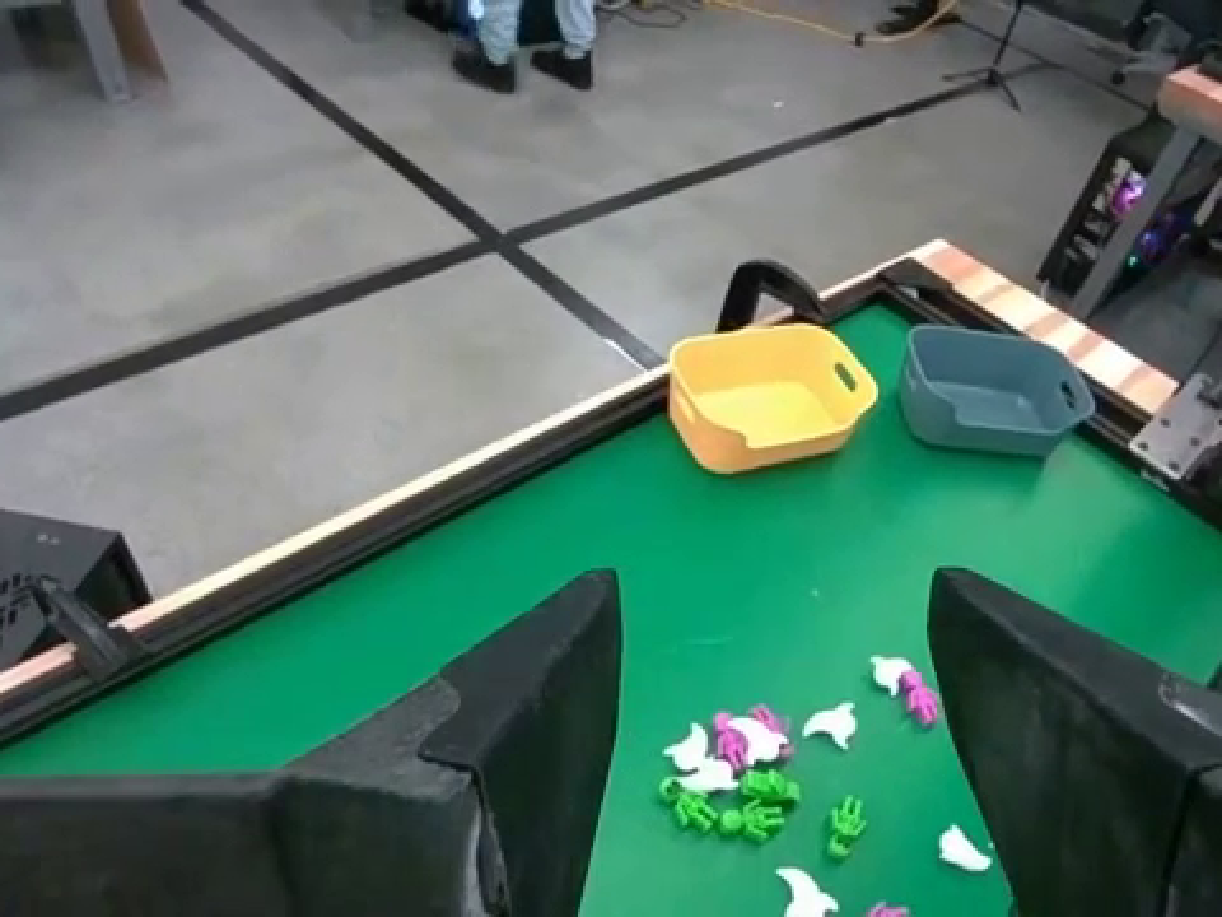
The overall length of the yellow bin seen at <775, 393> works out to seventeen centimetres.
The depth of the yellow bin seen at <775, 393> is seventy-one centimetres.
